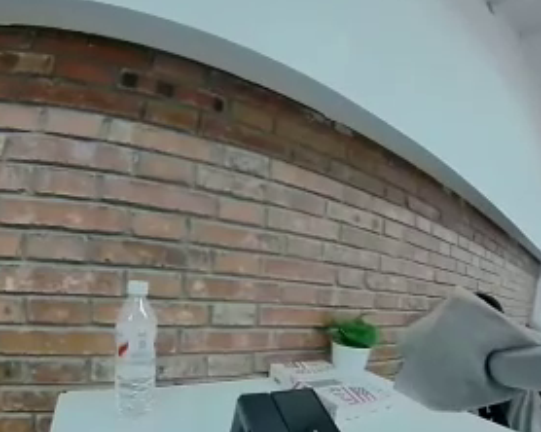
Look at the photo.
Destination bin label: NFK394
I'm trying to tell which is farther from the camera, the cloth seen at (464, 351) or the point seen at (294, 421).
The point seen at (294, 421)
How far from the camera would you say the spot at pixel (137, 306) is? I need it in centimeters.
41.4 centimeters
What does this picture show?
A white table against a brick wall holds a clear plastic bottle, a green plant in a white pot and some white boxes with red markings, with a grey object on the right and part of a black device at the bottom.
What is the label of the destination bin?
NFK394
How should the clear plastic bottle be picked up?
Gently, keeping it upright
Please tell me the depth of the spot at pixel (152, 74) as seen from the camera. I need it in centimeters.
60.8 centimeters
